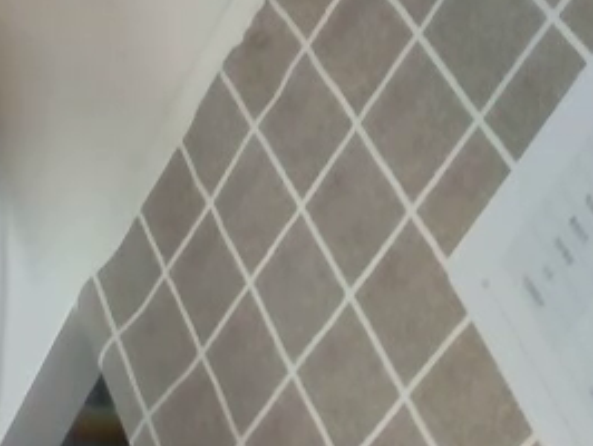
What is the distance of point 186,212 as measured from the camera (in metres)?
0.559

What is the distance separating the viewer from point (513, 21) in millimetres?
428

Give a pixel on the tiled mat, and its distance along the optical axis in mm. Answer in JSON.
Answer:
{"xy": [364, 333], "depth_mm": 454}

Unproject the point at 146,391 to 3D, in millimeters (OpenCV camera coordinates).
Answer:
(-62, 70, 557)

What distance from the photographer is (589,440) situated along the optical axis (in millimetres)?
369

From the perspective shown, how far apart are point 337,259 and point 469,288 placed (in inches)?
2.72

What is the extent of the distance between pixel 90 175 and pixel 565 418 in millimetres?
316

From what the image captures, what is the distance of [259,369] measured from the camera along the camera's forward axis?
0.498 meters

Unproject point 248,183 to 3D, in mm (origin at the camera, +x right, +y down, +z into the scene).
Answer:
(-18, -15, 526)

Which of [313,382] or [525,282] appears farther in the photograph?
[313,382]

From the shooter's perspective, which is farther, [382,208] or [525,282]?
[382,208]

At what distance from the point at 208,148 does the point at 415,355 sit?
16.0 centimetres

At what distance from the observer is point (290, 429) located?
47.6cm

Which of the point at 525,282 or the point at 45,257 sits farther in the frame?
the point at 45,257

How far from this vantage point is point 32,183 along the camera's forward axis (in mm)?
678

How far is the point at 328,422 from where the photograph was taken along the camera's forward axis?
46.0 cm

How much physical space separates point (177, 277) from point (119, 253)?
0.050 metres

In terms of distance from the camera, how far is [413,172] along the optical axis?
0.451 m
